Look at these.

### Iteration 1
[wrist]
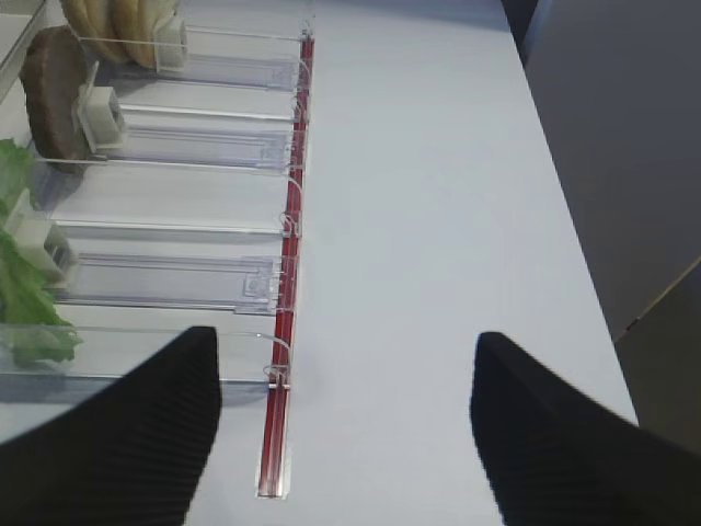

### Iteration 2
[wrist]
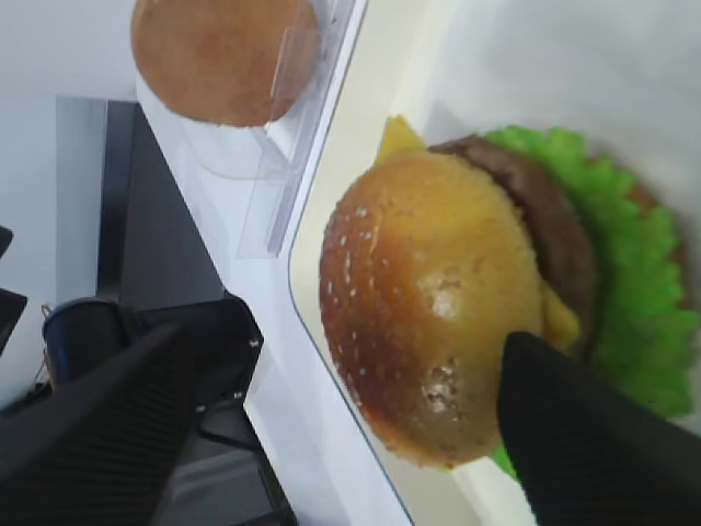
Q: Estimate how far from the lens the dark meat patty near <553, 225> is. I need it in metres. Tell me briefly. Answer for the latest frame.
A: I'd say 0.140 m.
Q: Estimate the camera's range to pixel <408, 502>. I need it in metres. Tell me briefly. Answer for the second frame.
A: 0.224 m from the camera.

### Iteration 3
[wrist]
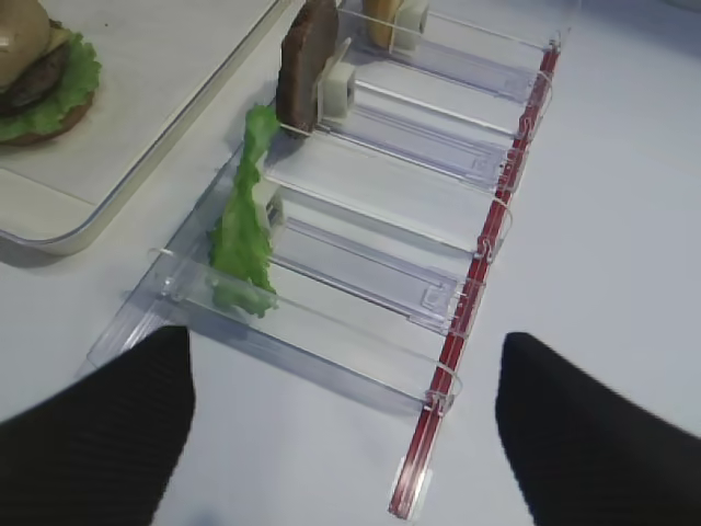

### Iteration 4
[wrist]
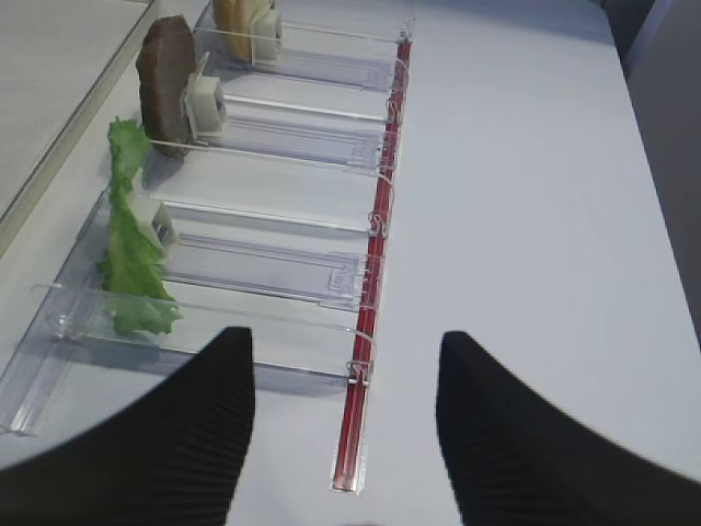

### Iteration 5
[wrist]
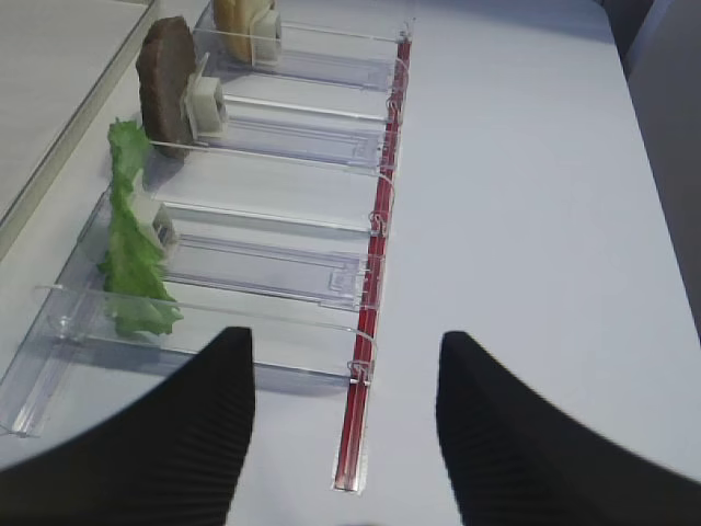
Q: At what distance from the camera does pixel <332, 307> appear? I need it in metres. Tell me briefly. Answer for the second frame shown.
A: It's about 0.166 m away.
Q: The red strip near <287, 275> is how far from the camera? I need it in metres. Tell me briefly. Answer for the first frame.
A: Maybe 0.340 m.
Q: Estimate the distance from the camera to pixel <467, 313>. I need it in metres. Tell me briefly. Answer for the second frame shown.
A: Its depth is about 0.126 m.
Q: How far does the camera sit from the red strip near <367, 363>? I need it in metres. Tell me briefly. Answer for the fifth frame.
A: I'd estimate 0.305 m.
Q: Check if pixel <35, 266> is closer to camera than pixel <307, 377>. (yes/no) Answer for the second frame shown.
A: no
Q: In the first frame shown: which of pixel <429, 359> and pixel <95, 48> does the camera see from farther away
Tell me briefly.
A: I'd go with pixel <95, 48>.
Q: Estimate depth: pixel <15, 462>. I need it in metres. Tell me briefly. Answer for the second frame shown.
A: The depth is 0.064 m.
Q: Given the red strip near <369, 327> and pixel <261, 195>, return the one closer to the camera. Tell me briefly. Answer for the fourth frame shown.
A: The red strip near <369, 327> is closer to the camera.
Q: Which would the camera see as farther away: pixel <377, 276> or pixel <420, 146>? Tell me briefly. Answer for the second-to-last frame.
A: Pixel <420, 146> is further.
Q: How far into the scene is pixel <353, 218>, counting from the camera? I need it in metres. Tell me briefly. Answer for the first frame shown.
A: I'd estimate 0.374 m.
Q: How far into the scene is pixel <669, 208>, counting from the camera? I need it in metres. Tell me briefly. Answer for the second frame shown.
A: 0.154 m from the camera.
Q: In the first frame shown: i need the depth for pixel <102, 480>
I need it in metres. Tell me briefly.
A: It's 0.066 m away.
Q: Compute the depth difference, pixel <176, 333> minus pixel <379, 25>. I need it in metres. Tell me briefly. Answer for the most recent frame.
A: Roughly -0.201 m.
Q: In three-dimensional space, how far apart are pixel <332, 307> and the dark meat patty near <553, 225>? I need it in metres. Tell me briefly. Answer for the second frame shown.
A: I'd say 0.069 m.
